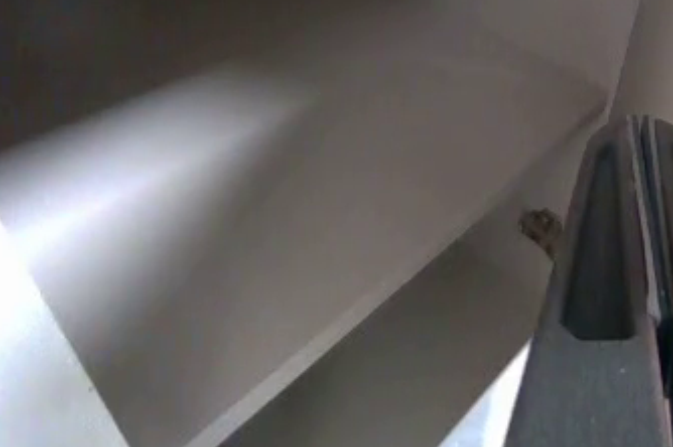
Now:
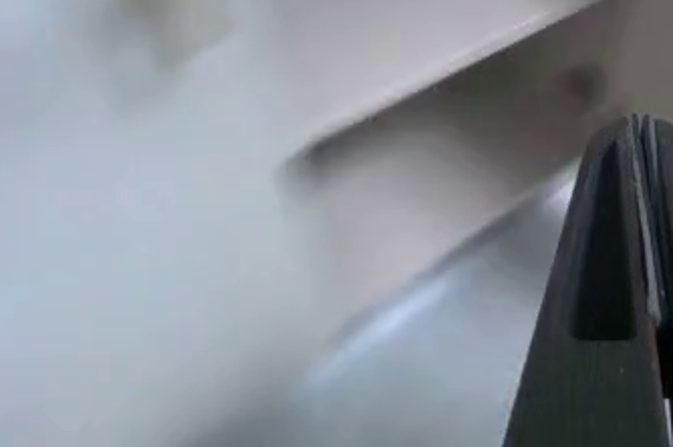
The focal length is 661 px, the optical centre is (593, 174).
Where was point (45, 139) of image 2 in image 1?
out of view
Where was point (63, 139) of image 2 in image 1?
out of view
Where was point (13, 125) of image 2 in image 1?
out of view
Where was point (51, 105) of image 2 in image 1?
out of view
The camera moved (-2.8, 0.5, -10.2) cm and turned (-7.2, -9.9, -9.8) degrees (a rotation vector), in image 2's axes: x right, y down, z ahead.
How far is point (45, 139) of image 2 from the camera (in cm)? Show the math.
Same point in image 1: out of view, so can't triangulate
Depth ≈ 29.5 cm
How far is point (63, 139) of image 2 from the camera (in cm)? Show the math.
Same point in image 1: out of view, so can't triangulate
Depth ≈ 30.2 cm
